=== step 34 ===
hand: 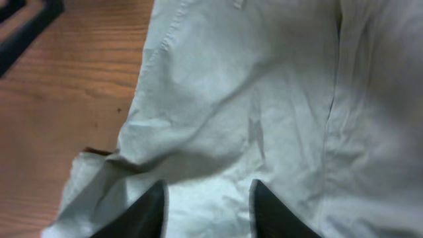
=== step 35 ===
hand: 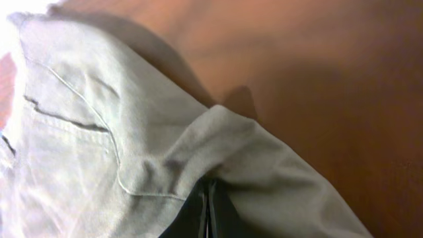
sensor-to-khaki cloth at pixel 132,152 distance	119 millimeters.
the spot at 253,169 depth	88 millimeters.
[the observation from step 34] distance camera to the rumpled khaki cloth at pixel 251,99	243 millimeters.
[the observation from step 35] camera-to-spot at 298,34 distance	85 millimeters.
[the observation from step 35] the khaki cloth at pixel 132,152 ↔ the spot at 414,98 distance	122 millimeters.
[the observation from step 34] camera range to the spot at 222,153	244 millimeters.
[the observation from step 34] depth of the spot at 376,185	225 millimeters.
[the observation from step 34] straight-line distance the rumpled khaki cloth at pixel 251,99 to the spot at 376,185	161 millimeters.
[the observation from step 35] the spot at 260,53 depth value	93 millimeters.
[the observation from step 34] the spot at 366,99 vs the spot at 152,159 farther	The spot at 152,159.
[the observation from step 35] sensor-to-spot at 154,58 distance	126 millimeters.
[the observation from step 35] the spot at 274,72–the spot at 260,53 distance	11 millimeters.
